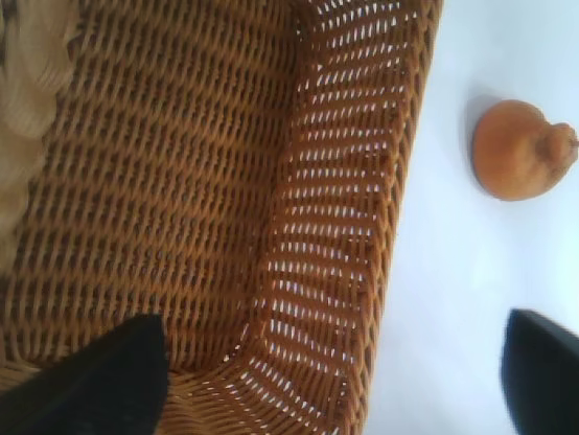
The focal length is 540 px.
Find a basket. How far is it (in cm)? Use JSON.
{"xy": [216, 187], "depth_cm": 30.1}
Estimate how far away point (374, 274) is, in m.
0.269
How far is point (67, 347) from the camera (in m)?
0.255
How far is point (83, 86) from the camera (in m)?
0.256
